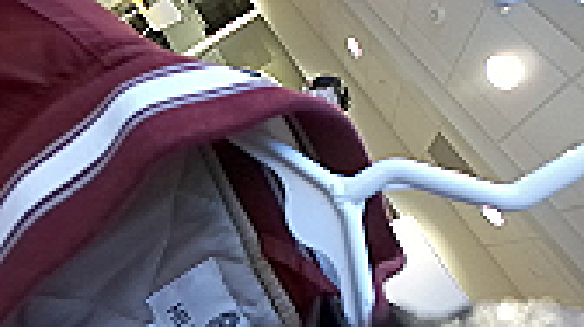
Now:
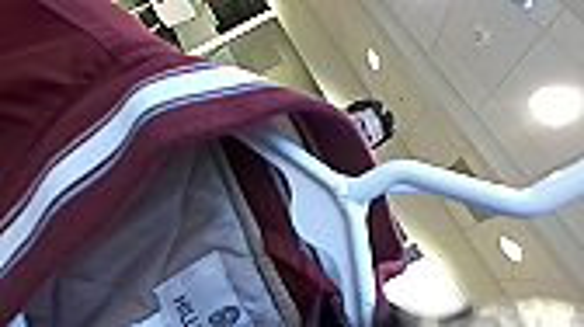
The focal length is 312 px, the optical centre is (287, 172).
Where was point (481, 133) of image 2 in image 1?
[450, 105]
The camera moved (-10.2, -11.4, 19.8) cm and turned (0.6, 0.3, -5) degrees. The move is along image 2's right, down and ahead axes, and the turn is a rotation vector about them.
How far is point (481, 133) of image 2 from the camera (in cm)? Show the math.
Same point in image 1: (450, 105)
Lens distortion: small
With the camera's turn undone = (450, 105) rotated by (-0.6, -0.3, 5) degrees = (453, 123)
Shift in x = 453 − 481 = -28 px
Pixels from centre = 453 − 287 = 166 px
Depth = (focal length × move right − pixels from centre × move ahead) ÷ shift = (312 × (-10.2) − 166 × 19.8) ÷ (-28) = (-3182.4 − 3286.8) ÷ (-28) = -6469.2 ÷ (-28) = 231.0 cm
